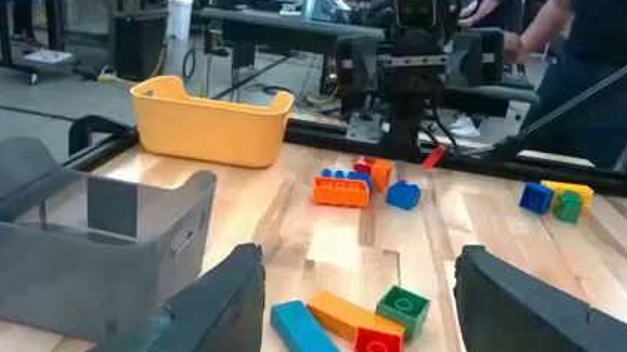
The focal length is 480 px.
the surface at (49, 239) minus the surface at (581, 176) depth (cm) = -43.9
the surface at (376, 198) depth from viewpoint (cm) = 59.7
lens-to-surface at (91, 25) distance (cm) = 479.6
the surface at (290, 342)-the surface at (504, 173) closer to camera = surface at (290, 342)
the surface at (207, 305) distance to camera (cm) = 7.4
